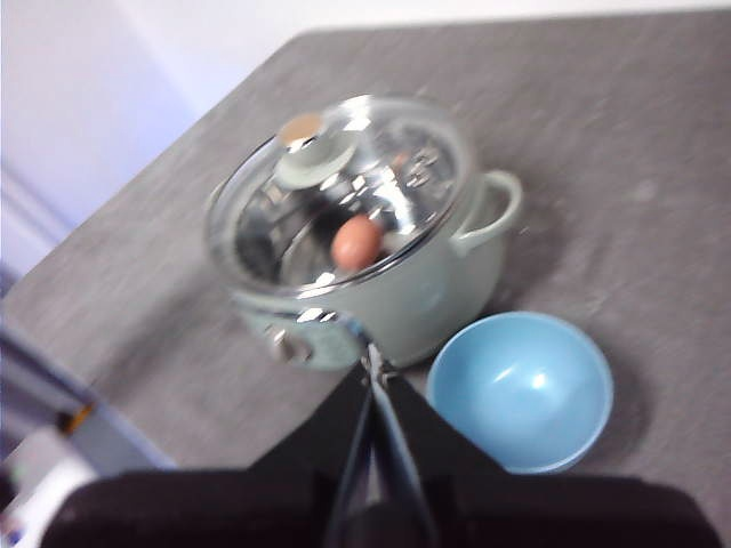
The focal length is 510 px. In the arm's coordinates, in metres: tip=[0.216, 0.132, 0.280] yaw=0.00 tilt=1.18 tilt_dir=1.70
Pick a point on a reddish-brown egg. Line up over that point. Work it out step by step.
Reddish-brown egg: pixel (355, 243)
Going straight down, the gripper lands: below the image
Gap right in the image ≈ -0.071 m
Gap up in the image ≈ 0.264 m
Image right, in the arm's axes = (cos(yaw), sin(yaw)) = (cos(0.00), sin(0.00)) = (1.000, 0.000)
Image up, in the arm's axes = (-sin(yaw), cos(yaw)) = (0.000, 1.000)
Move = gap right × image right + gap up × image up = -0.071 × (1.000, 0.000) + 0.264 × (0.000, 1.000) = (-0.071, 0.264) m
Goal = tip + move = (0.216, 0.132) + (-0.071, 0.264) = (0.145, 0.396) m
Distance to move = √((-0.071)² + 0.264²) = 0.273 m
Lined up to begin with (within 0.02 m)? 0.273 ≥ 0.02, so no
